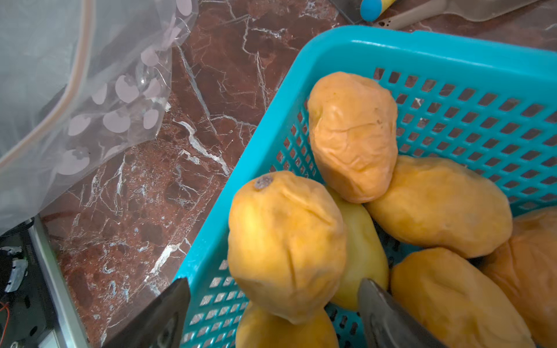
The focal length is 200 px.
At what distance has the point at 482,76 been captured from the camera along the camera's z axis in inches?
4.38

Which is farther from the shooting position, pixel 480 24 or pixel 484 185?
pixel 480 24

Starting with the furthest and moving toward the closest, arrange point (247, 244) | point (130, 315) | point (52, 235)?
point (52, 235) → point (130, 315) → point (247, 244)

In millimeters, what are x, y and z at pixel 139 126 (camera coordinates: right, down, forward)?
(-200, -69, 296)

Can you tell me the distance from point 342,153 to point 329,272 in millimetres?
66

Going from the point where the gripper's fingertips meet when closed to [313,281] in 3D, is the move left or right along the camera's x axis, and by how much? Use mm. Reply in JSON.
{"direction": "right", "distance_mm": 18}

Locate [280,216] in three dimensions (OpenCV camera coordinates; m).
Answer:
(0.003, 0.016, 0.081)

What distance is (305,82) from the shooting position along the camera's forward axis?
0.428 ft

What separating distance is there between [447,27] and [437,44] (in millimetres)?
193

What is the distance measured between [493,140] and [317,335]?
174 millimetres

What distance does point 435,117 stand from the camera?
5.53 inches

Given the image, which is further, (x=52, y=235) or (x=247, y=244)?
(x=52, y=235)

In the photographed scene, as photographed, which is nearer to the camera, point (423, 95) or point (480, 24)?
point (423, 95)

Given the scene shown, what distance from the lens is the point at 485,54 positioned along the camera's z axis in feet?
0.356

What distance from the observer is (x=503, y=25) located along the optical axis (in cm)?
22.3

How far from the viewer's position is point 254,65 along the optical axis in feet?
0.930

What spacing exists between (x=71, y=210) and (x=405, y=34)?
0.418 meters

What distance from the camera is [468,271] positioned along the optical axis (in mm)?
116

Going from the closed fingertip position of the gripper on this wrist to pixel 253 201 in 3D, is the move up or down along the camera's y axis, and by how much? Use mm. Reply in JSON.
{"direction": "up", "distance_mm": 40}

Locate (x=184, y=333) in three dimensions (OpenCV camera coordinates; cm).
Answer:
(-4.9, 8.3, 11.0)

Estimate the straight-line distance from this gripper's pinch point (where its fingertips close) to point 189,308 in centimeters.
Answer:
5.0

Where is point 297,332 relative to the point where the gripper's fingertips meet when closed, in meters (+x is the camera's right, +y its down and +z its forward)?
(0.015, 0.037, 0.021)

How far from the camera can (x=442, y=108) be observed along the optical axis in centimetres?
13.4

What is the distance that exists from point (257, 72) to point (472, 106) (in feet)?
0.768

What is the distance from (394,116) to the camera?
0.129m

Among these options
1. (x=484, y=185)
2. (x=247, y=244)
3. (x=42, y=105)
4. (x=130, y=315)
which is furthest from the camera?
(x=42, y=105)

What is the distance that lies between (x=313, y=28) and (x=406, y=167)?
0.237 metres
